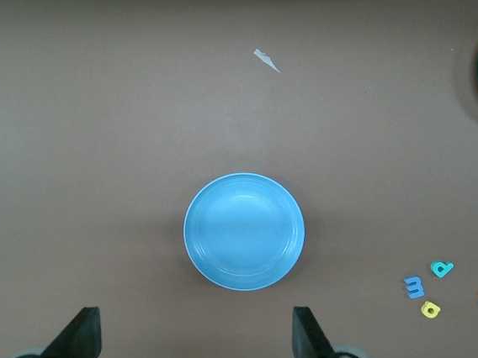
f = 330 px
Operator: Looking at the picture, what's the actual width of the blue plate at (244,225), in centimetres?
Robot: 19.7
